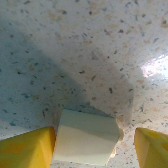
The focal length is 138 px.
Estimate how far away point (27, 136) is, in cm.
7.5
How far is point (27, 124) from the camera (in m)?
0.097
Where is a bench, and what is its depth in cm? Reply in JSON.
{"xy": [85, 52], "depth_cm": 7.7}
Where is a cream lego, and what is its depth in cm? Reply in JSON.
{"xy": [87, 141], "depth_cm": 8.6}
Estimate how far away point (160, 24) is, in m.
0.072
